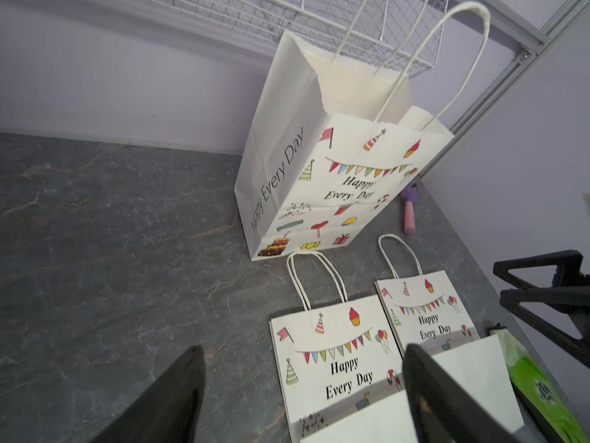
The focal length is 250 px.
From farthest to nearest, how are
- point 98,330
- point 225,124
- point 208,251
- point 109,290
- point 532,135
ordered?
point 532,135, point 225,124, point 208,251, point 109,290, point 98,330

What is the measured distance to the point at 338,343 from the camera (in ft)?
1.27

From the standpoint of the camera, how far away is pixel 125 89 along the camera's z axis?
41.6 cm

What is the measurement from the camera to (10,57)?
348 mm

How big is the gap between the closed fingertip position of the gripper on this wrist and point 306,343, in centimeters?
29.6

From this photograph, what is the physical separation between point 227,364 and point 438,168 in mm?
789

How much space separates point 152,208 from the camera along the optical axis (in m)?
0.40

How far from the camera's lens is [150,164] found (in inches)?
17.65

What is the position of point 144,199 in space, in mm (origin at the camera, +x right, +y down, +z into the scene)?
(-243, -34, 407)

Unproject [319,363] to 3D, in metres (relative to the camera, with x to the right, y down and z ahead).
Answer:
(0.037, 0.191, 0.360)

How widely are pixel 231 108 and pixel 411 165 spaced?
355 mm

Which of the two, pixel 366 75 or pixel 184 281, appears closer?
pixel 366 75

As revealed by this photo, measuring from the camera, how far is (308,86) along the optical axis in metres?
0.25

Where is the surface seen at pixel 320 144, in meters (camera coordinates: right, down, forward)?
(0.025, -0.069, 0.238)

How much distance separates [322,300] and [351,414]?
0.15 metres

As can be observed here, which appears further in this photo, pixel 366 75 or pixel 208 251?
pixel 208 251

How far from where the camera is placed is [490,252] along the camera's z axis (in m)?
0.65

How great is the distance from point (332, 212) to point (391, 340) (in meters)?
0.24

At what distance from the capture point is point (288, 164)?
279mm

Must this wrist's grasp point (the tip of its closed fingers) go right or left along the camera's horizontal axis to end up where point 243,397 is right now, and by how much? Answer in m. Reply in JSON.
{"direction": "left", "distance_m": 0.065}

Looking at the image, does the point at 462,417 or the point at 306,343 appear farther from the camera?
the point at 306,343

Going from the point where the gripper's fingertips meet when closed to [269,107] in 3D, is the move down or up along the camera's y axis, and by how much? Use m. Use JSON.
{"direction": "up", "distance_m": 0.187}

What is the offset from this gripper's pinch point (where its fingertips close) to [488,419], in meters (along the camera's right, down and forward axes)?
(0.045, -0.004, -0.036)

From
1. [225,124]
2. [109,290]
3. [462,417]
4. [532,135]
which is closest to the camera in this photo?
[462,417]

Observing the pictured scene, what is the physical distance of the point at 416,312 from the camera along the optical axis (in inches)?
18.95

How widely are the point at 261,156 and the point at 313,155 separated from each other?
0.12m

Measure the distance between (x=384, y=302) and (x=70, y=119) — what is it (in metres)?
0.62
